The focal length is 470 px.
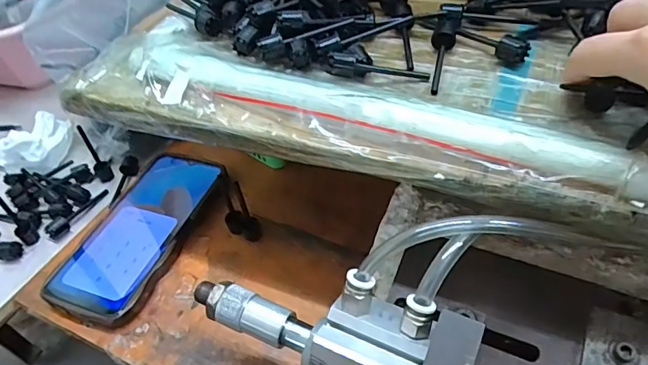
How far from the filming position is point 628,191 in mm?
204

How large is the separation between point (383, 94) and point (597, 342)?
0.174 meters

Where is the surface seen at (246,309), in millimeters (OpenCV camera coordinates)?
(-44, 71, 262)

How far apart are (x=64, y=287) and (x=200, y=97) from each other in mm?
188

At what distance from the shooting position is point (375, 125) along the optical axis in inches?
9.79

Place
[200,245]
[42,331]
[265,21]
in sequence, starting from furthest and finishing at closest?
[42,331] → [200,245] → [265,21]

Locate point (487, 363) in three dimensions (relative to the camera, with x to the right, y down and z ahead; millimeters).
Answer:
(90, 101, 259)

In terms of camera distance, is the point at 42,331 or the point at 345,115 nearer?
the point at 345,115

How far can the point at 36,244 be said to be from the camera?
1.323 ft

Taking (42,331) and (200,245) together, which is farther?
(42,331)

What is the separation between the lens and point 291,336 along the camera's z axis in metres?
0.254

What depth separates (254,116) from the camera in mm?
277

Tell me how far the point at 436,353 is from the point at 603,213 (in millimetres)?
97

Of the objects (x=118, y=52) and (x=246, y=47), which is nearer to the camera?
(x=246, y=47)

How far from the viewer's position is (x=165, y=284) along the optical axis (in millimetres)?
363

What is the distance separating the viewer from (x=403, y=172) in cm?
24.1

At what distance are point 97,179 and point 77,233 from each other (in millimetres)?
66

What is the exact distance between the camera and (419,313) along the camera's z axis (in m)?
0.218

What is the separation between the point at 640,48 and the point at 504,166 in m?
0.071

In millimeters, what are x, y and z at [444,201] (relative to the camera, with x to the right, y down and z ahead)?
(84, 13, 328)

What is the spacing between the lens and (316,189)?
16.27 inches

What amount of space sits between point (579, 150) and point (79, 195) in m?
0.411

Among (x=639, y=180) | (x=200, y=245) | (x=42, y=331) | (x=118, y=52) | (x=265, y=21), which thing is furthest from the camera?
(x=42, y=331)
